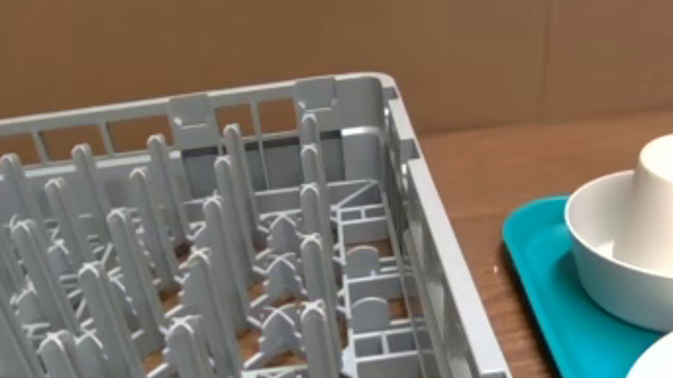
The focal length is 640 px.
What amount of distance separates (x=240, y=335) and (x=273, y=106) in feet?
0.635

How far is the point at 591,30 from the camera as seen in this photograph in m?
0.574

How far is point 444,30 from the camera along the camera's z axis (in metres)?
0.574

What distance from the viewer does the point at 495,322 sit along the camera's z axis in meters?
0.361

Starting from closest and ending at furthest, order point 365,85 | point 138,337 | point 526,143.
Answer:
point 138,337 → point 365,85 → point 526,143

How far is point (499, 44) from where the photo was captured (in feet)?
1.902

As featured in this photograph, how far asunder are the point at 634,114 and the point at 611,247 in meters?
0.268

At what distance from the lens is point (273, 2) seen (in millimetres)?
565

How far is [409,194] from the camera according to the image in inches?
13.08

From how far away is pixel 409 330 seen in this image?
0.342m

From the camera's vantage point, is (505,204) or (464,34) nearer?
(505,204)

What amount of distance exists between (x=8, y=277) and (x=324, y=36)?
1.074 ft

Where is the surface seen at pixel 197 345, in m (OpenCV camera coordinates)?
(-0.054, 0.062, 0.246)

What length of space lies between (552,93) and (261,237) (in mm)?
317

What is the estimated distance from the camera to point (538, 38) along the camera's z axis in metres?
0.577

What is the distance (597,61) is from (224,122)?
13.44 inches

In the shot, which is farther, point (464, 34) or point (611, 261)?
point (464, 34)

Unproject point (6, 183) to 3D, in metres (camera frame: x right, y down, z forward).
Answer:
(-0.229, -0.004, 0.438)

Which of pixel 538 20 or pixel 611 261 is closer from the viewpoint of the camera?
pixel 611 261

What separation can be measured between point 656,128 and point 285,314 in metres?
0.397

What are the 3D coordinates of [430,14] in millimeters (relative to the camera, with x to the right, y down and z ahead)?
(82, -152, 568)

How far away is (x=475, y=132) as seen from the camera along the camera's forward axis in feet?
1.975

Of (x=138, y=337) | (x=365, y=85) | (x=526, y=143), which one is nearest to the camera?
(x=138, y=337)
